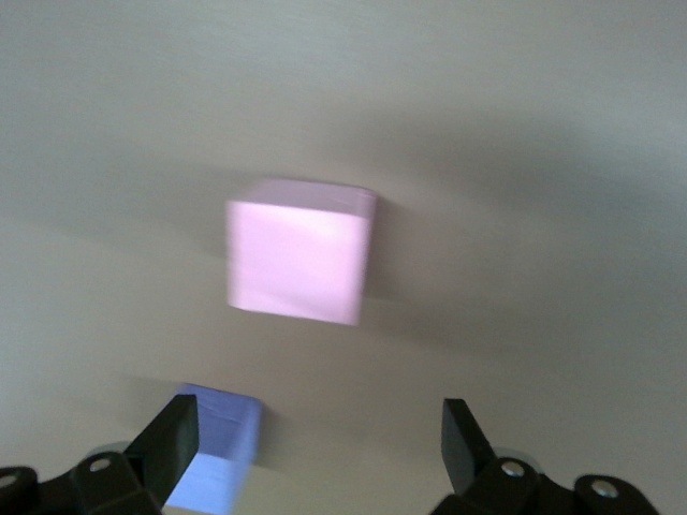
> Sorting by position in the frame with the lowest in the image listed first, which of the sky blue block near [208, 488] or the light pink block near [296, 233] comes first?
the sky blue block
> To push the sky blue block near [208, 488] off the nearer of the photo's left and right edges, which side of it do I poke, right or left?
right
